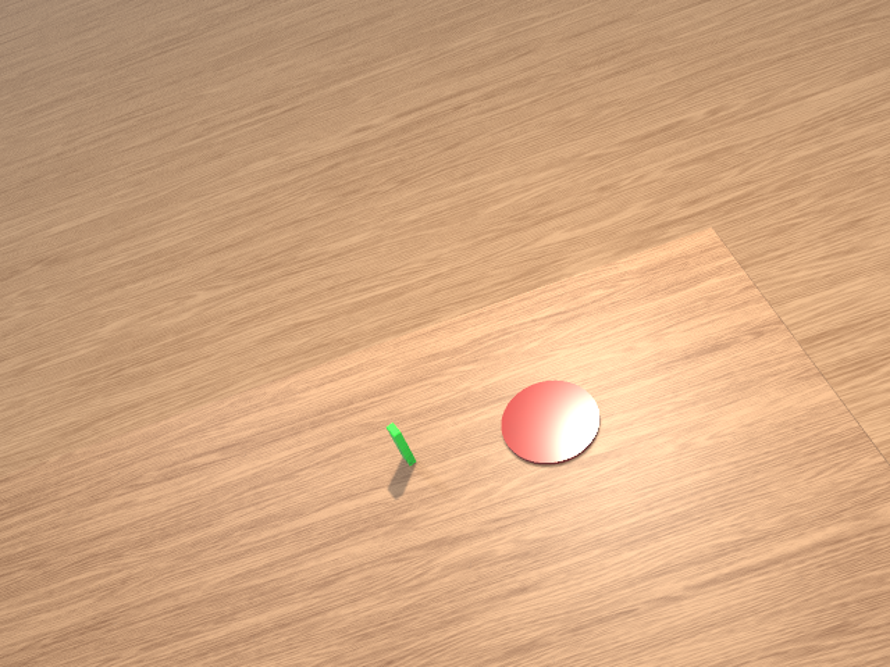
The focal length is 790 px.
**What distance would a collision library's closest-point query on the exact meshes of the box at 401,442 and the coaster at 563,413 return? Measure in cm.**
9.0 centimetres.

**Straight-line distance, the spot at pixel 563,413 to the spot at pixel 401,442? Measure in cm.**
16.3 centimetres.

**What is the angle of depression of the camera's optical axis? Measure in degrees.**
46 degrees.

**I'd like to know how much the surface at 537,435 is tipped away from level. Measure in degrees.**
0 degrees.

